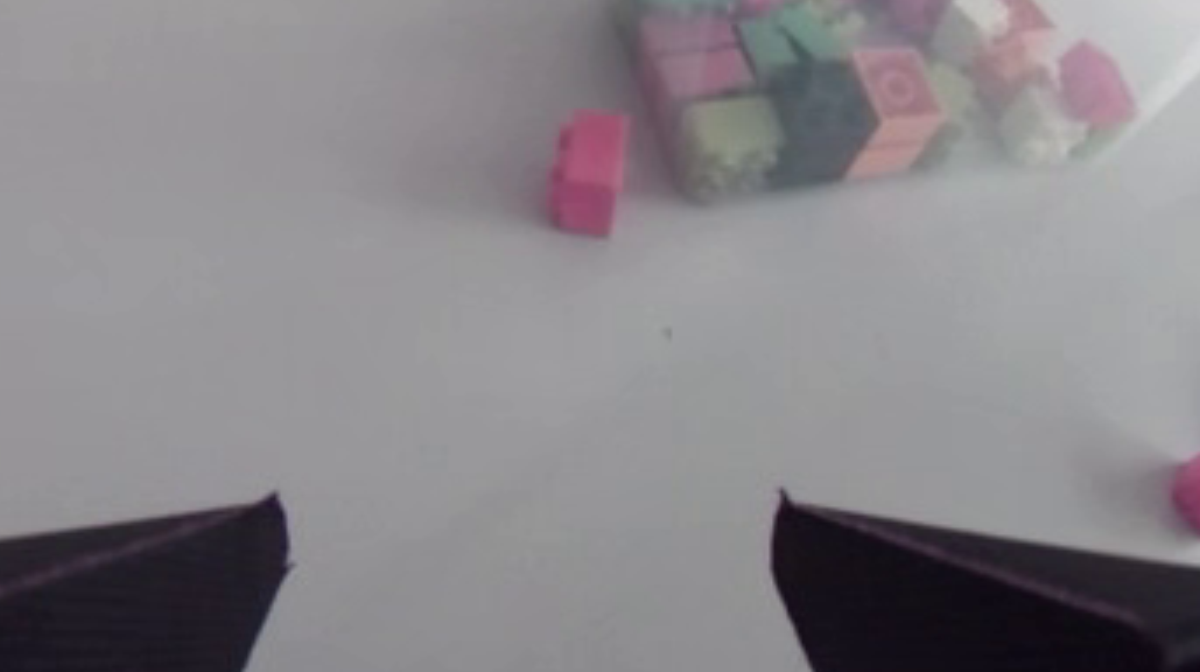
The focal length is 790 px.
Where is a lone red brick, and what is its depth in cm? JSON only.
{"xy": [586, 173], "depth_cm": 26.1}
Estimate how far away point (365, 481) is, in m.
0.244
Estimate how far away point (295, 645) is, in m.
0.220
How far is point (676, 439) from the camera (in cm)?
25.1
